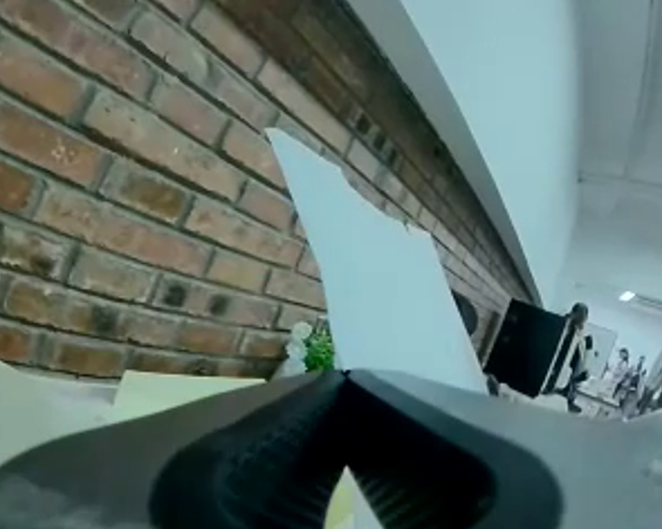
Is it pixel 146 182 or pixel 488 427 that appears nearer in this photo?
pixel 488 427

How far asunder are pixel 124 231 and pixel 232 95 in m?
0.233

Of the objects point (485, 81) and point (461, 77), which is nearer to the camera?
point (461, 77)

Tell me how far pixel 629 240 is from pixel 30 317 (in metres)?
5.282

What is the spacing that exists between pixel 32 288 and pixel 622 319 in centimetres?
636.7

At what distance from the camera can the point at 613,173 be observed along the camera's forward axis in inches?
109.21

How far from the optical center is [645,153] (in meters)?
2.278

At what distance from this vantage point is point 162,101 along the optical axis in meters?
0.358

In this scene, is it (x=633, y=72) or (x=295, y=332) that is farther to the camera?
(x=633, y=72)

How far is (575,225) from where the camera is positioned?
3.917 meters

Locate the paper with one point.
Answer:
(373, 267)

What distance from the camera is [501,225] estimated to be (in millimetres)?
1245

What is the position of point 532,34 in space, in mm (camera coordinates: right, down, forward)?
(670, -724, 839)

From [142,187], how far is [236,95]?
18.1 cm

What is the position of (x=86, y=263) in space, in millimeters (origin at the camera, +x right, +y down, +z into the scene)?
(-294, 9, 361)

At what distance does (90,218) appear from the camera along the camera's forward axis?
13.72 inches

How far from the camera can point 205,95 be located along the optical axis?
39.3cm

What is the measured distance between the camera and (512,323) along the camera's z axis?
1.801m
